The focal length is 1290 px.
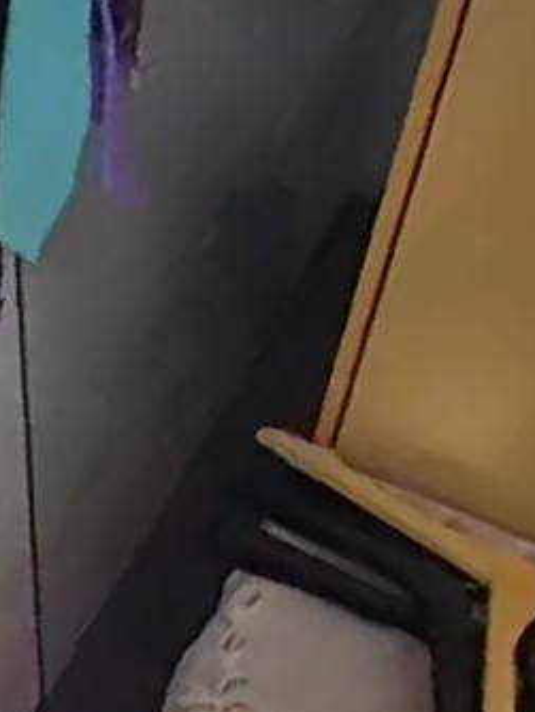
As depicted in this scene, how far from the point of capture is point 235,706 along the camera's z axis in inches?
36.45

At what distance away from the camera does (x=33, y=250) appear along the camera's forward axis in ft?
2.70

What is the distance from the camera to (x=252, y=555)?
1.06 m

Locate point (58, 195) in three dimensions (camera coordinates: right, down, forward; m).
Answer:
(-0.131, -0.100, 0.803)

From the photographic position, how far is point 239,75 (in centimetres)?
142.9

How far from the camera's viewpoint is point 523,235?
4.316ft

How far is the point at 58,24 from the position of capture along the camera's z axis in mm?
744

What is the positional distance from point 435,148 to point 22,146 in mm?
466

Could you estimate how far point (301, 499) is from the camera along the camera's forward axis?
1077 millimetres

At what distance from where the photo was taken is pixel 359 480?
1.10 meters

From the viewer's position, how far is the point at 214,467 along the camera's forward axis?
3.477 feet

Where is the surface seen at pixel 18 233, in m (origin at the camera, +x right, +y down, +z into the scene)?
(-0.160, -0.079, 0.821)

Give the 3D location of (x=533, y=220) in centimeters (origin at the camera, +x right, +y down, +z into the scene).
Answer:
(25.3, -12.8, 129.1)
